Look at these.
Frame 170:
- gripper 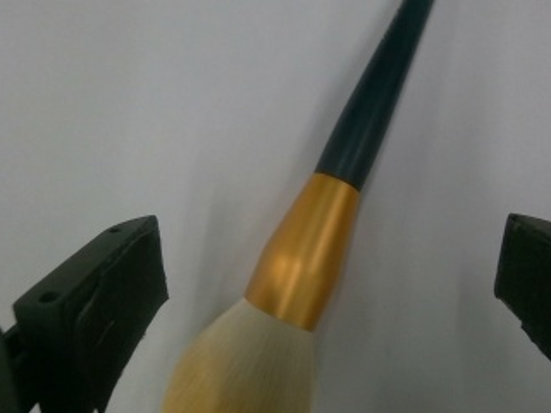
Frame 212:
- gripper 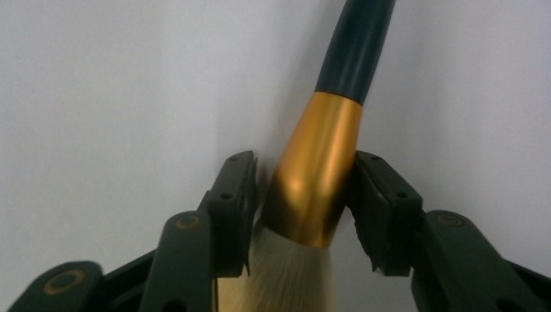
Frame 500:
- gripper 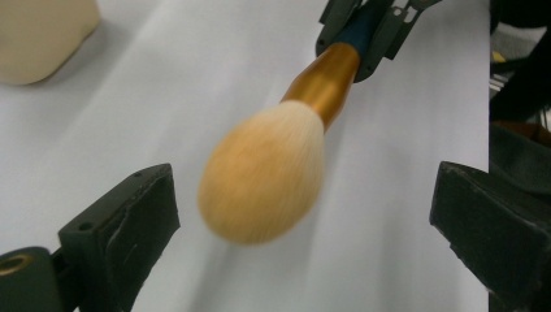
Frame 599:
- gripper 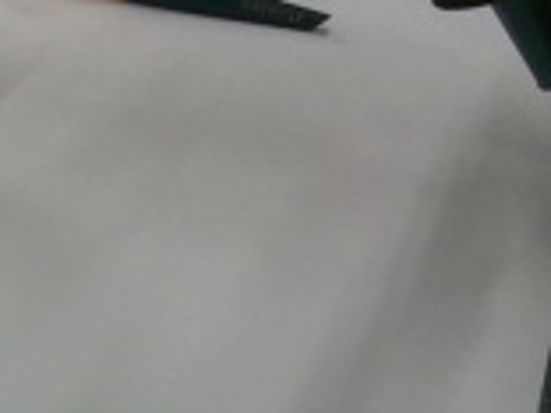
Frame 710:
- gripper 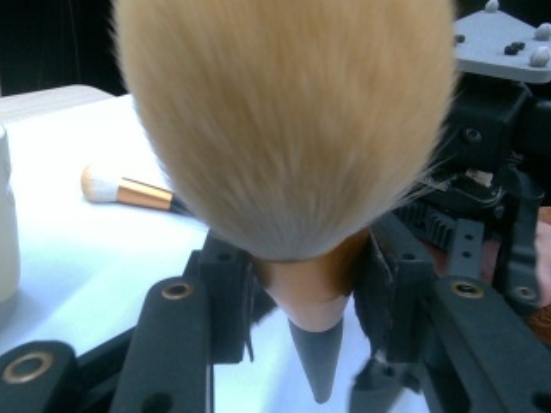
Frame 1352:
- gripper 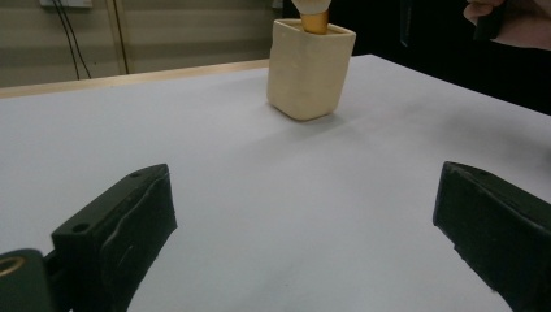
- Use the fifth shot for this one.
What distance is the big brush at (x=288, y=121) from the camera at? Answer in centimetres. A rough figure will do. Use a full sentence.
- The big brush at (x=288, y=121) has a depth from the camera of 5 centimetres.
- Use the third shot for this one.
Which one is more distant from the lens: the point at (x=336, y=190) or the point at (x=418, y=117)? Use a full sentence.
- Between the point at (x=336, y=190) and the point at (x=418, y=117), the more distant from the lens is the point at (x=418, y=117).
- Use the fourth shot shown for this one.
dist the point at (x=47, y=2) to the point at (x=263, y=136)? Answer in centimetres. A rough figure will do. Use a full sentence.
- From the point at (x=47, y=2) to the point at (x=263, y=136) it is 13 centimetres.
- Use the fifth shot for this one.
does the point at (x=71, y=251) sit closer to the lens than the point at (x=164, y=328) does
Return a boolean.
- False
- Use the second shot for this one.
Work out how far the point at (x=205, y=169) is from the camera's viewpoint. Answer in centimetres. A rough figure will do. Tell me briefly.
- The camera depth at the point at (x=205, y=169) is 11 centimetres.
